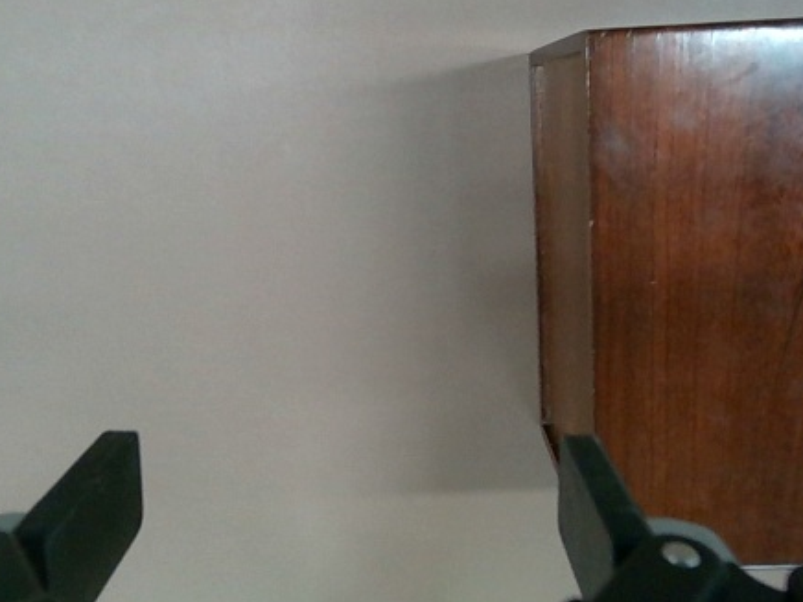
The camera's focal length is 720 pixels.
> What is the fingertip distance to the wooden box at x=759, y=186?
~34.8 centimeters.
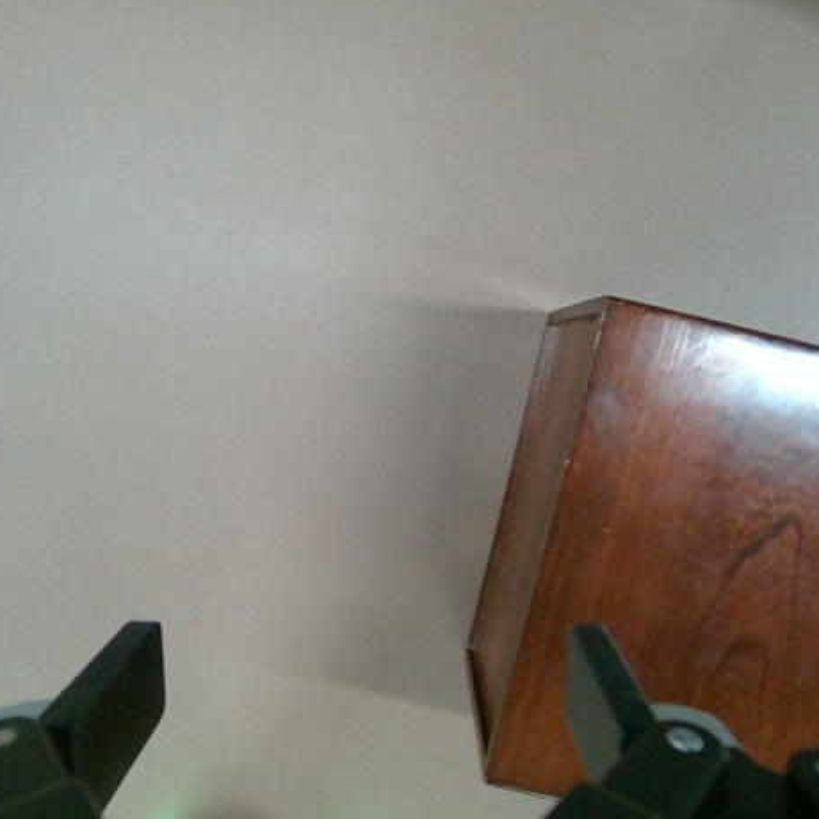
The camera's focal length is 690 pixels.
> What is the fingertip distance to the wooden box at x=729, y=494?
~36.8 centimeters.
